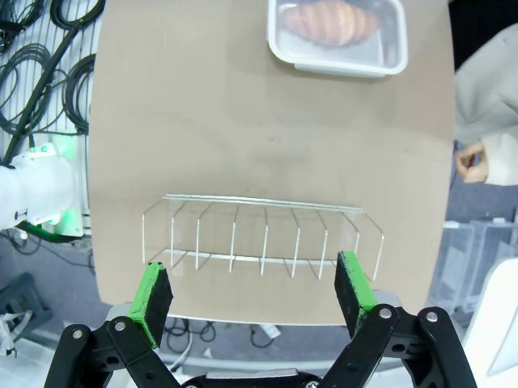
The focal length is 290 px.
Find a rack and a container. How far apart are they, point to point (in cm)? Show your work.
Rack: pixel (198, 229), depth: about 43.1 cm
Container: pixel (332, 36), depth: about 38.4 cm
Offset in the image plane: about 35.0 cm
Depth offset = 43.1 - 38.4 = 4.7 cm
Straight-line distance = sqrt(offset in the image plane^2 + depth offset^2) = sqrt(35.0^2 + 4.7^2) = 35.3 cm
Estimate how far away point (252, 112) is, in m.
0.412
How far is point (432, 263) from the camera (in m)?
0.434
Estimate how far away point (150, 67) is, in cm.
40.4
